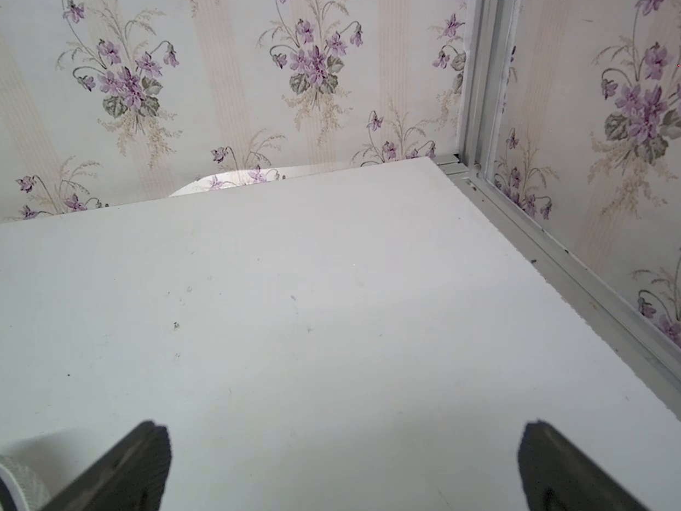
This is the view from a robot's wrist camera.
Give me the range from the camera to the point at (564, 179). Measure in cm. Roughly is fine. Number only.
40
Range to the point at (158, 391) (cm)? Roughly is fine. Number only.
24
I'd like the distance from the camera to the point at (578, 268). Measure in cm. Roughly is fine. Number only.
38
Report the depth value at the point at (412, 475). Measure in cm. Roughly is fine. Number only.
20
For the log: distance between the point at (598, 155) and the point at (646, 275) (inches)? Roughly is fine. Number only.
4
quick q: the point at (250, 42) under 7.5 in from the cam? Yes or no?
No.
